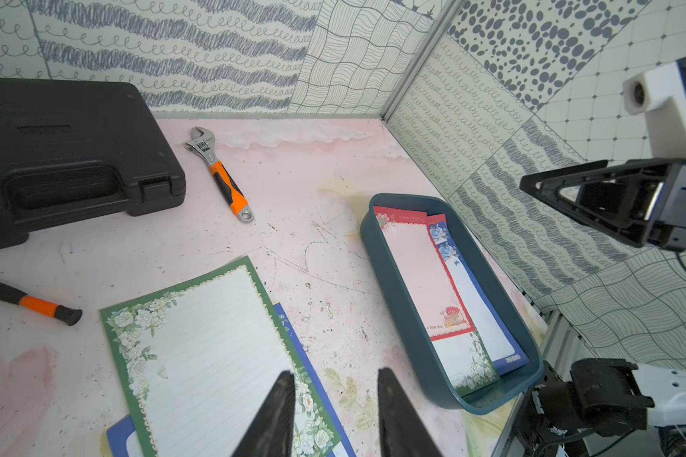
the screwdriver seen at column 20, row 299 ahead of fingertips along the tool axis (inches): 6
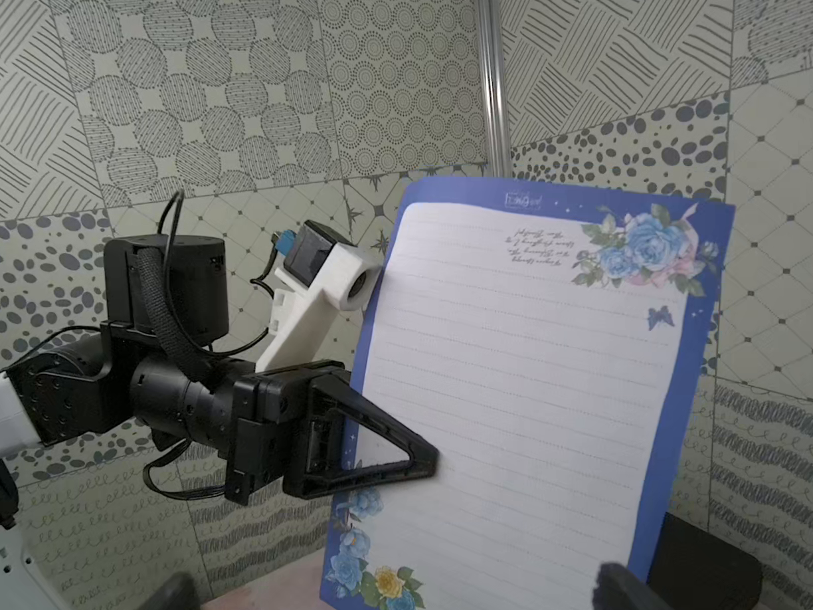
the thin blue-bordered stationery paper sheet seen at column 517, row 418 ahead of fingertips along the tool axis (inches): 5
